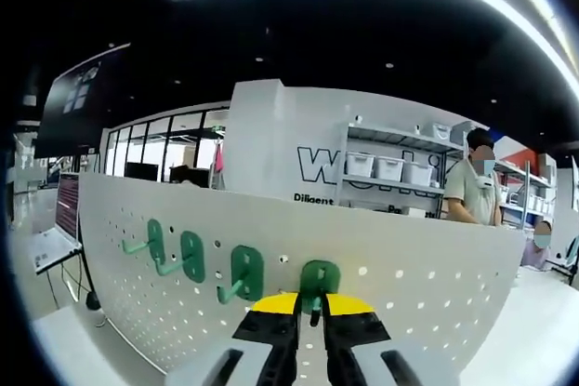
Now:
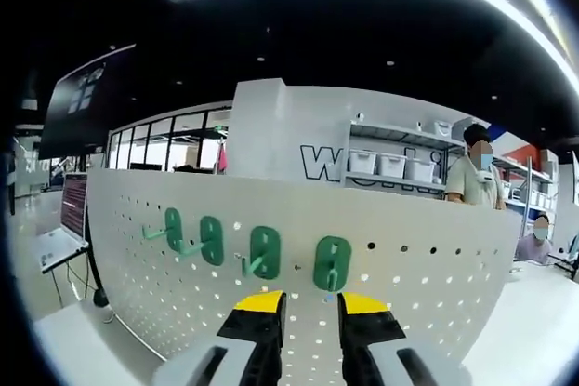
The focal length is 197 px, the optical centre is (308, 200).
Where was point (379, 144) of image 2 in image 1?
[377, 147]
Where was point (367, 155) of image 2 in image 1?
[364, 158]
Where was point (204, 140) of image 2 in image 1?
[202, 140]
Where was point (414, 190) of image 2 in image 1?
[411, 193]
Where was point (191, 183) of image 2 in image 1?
[171, 195]
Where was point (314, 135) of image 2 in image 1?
[312, 137]
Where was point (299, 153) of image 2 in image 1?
[296, 155]
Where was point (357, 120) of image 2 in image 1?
[355, 122]
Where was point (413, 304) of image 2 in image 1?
[407, 328]
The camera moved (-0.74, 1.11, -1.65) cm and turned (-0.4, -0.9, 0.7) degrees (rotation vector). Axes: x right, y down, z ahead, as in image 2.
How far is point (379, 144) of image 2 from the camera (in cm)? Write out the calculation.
In image 1: (377, 147)
Lens distortion: small
Corrected for the turn = (377, 147) rotated by (0.4, 0.9, -0.7) degrees = (380, 144)
Disparity in x = 380 - 379 = 1 px, too small to triangulate
Depth by eye ≈ 247.4 cm
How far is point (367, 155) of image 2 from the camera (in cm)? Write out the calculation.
In image 1: (364, 158)
Lens distortion: small
Corrected for the turn = (364, 158) rotated by (0.4, 0.9, -0.7) degrees = (367, 156)
Disparity in y = 156 - 155 = 1 px, too small to triangulate
Depth by eye ≈ 193.1 cm
